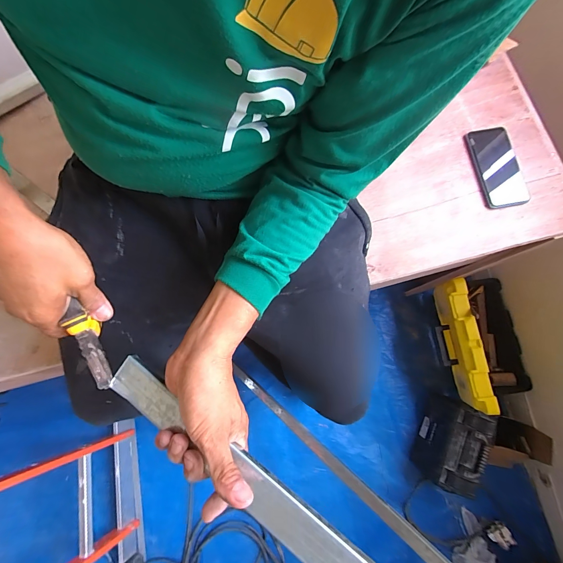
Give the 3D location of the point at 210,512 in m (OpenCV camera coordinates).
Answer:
(-0.066, 0.215, 0.279)

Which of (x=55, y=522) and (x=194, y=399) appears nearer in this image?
(x=194, y=399)

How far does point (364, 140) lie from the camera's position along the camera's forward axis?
0.277 meters

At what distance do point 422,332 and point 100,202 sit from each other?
113.5 cm

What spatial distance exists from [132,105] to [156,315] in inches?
10.70

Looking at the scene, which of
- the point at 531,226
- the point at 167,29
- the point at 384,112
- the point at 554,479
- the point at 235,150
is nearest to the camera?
the point at 167,29

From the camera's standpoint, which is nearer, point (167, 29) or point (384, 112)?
point (167, 29)

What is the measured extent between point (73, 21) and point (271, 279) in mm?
243

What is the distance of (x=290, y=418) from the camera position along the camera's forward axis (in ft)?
3.028

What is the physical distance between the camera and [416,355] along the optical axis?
1.134 meters

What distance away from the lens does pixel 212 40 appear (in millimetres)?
193

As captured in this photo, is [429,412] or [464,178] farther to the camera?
[429,412]

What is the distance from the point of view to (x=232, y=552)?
3.321 feet

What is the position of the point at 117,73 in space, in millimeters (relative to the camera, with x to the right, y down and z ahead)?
(-126, -159, 229)

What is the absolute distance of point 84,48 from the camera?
213 mm

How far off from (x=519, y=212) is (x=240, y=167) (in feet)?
1.691

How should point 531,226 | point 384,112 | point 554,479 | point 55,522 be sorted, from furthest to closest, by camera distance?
point 55,522 → point 554,479 → point 531,226 → point 384,112

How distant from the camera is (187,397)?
0.267m

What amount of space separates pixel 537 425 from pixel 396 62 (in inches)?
46.26

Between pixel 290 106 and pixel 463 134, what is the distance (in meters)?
0.482

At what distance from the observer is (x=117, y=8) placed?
0.189 m

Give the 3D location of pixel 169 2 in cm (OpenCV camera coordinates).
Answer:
(-6.7, -16.8, 18.0)

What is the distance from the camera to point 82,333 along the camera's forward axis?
1.021 feet
